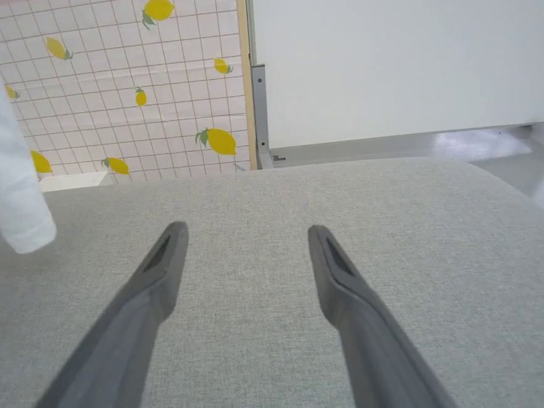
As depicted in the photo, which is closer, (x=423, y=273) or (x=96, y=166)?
(x=423, y=273)

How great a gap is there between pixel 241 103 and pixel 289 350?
755 millimetres

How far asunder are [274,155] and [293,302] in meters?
0.954

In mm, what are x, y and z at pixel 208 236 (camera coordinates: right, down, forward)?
(-65, 34, 311)

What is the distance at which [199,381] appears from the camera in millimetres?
196

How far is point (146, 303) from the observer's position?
0.070 metres

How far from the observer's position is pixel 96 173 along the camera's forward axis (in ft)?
3.018

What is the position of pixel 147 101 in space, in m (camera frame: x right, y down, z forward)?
(-0.347, -0.287, 0.824)

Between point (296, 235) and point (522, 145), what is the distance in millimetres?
1294

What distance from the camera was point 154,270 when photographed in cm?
7.8

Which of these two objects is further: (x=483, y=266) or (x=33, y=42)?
(x=33, y=42)

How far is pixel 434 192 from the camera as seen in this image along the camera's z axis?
0.388 meters

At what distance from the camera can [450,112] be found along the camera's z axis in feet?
3.759

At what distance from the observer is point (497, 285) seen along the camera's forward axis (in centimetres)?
27.0

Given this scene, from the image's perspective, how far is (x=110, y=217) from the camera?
1.138 feet

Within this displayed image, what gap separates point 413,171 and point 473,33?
859 millimetres

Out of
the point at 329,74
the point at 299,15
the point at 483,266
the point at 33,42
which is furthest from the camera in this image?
the point at 329,74

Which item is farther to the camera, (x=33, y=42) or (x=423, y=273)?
(x=33, y=42)

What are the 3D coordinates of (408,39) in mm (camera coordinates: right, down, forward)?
(421, -506, 984)

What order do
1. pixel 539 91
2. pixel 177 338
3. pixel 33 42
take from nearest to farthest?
pixel 177 338
pixel 33 42
pixel 539 91

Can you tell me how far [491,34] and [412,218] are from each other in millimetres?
1009

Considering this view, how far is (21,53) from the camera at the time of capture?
0.710m

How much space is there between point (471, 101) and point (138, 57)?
1099 millimetres
